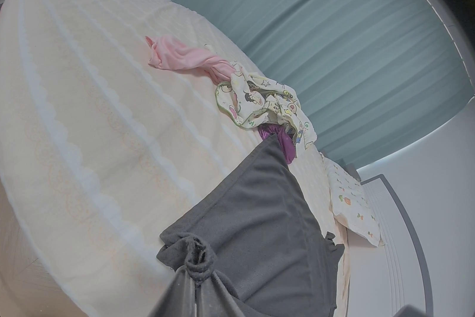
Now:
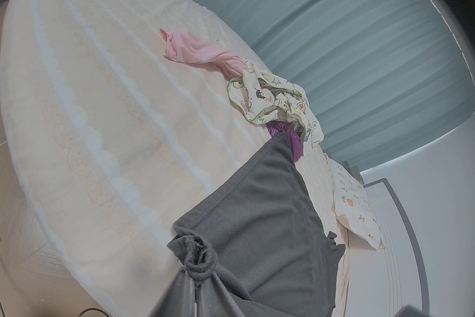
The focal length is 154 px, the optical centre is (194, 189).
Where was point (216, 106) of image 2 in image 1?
[203, 112]
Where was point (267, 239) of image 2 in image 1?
[259, 246]
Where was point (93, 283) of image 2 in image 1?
[79, 298]
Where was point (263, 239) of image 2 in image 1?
[254, 247]
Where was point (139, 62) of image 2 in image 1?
[122, 71]
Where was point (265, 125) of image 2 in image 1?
[256, 128]
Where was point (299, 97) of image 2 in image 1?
[290, 98]
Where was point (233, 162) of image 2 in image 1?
[221, 169]
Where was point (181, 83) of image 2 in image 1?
[166, 91]
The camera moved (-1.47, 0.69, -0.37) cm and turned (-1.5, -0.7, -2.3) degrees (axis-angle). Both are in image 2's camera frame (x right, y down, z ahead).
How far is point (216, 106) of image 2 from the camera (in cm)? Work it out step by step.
In image 1: (203, 112)
Lens distortion: too large to triangulate
Depth by eye ≈ 24.1 cm
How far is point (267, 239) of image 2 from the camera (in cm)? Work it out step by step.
In image 1: (259, 246)
Lens distortion: too large to triangulate
Depth by eye ≈ 20.0 cm
